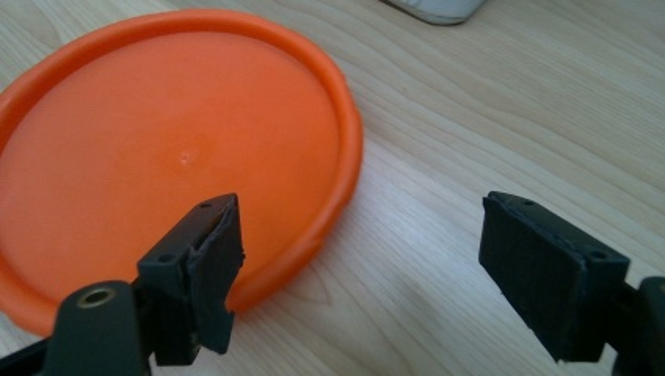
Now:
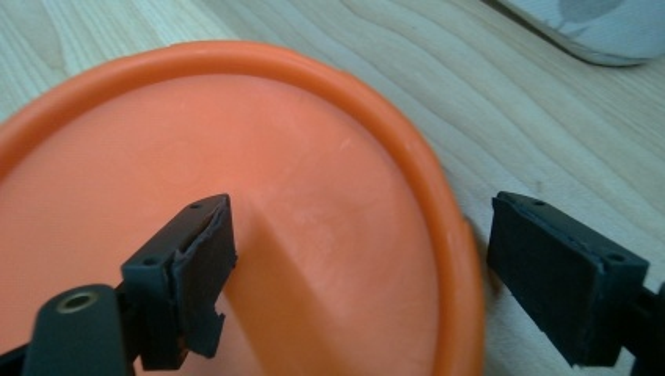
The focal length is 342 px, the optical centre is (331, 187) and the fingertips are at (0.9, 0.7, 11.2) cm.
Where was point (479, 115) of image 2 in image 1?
[365, 56]
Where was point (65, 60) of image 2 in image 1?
[62, 42]
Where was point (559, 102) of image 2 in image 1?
[415, 46]
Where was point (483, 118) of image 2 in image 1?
[368, 57]
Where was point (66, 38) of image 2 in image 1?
[61, 28]
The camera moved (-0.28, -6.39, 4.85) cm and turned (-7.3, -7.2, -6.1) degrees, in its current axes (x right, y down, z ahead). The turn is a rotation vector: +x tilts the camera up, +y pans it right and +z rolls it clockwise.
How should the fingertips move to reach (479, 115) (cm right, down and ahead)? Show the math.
Same point in image 1: (365, 56)
Lens distortion: small
With the camera's turn undone = (365, 56) rotated by (7.3, 7.2, 6.1) degrees = (430, 6)
Shift in y = 6 - 115 = -109 px
Pixels from centre = 6 - 187 = -181 px
Depth = (focal length × move down - pixels from centre × move ahead) / shift = (342 × (-6.39) - (-181) × 4.85) / (-109) = (-2185.38 - (-877.85)) / (-109) = -1307.53 / (-109) = 12.0 cm
Right of the camera = (x - centre x) × depth / focal length = (479 - 331) × 12.0 / 342 = 5.2 cm
Down from the camera = (y - centre y) × depth / focal length = (115 - 187) × 12.0 / 342 = -2.5 cm
Offset = (right, down, depth) - fingertips = (5.2, -2.5, 12.0) - (0.9, 0.7, 11.2) = (4.3, -3.2, 0.8) cm
Between the fingers? no
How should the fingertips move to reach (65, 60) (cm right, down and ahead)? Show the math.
Same point in image 1: (62, 42)
Lens distortion: small
With the camera's turn undone = (62, 42) rotated by (7.3, 7.2, 6.1) degrees = (129, -23)
Shift in y = -23 - 60 = -83 px
Pixels from centre = -23 - 187 = -210 px
Depth = (focal length × move down - pixels from centre × move ahead) / shift = (342 × (-6.39) - (-210) × 4.85) / (-83) = (-2185.38 - (-1018.5)) / (-83) = -1166.88 / (-83) = 14.1 cm
Right of the camera = (x - centre x) × depth / focal length = (65 - 331) × 14.1 / 342 = -11.0 cm
Down from the camera = (y - centre y) × depth / focal length = (60 - 187) × 14.1 / 342 = -5.2 cm
Offset = (right, down, depth) - fingertips = (-11.0, -5.2, 14.1) - (0.9, 0.7, 11.2) = (-11.9, -5.9, 2.9) cm
Between the fingers? no
